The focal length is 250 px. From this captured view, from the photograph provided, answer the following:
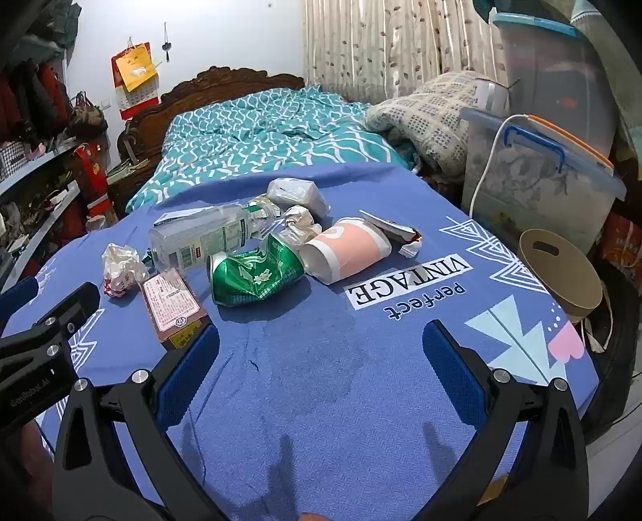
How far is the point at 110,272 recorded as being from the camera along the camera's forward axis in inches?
9.56

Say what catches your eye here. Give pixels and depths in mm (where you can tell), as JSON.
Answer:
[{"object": "tan bin", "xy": [559, 275]}, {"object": "can", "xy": [257, 273], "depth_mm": 264}, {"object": "cup", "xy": [346, 250], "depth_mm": 260}]

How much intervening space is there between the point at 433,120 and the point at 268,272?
618 mm

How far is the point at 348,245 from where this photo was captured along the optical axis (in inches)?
10.37

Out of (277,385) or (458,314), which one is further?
(458,314)

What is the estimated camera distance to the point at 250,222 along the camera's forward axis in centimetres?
33.1

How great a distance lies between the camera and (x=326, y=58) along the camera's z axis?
1636 millimetres

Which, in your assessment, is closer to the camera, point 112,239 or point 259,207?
point 259,207

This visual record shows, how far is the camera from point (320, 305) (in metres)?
0.253

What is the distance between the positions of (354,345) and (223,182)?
466mm

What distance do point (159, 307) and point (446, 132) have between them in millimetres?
729

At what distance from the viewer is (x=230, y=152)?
0.950 m

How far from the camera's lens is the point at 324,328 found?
0.752 feet

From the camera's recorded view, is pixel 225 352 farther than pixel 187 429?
Yes

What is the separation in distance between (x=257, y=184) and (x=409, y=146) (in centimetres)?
53.3

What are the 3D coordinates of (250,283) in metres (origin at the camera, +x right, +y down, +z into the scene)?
(-0.068, 0.025, 0.235)

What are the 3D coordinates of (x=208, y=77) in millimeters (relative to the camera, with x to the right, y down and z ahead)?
(-950, -1531, 1519)

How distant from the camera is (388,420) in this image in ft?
0.507
